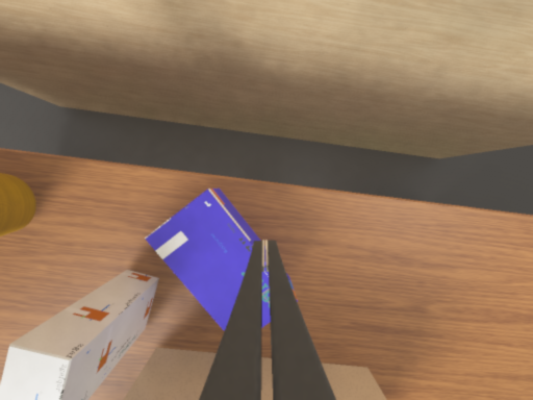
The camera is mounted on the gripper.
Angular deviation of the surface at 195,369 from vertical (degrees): 0 deg
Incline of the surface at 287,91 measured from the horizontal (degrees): 90 deg
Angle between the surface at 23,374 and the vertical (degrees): 90 deg
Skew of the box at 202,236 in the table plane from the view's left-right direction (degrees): 52 deg
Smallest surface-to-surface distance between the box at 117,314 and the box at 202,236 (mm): 48 mm
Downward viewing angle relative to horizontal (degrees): 85 deg
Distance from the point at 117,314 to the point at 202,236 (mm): 91 mm
